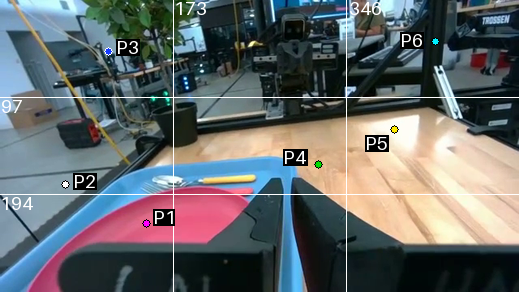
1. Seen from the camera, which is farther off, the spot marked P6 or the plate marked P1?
The spot marked P6.
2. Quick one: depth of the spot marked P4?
Around 50 cm.
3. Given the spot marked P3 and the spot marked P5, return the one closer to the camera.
The spot marked P5.
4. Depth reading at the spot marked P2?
Around 277 cm.
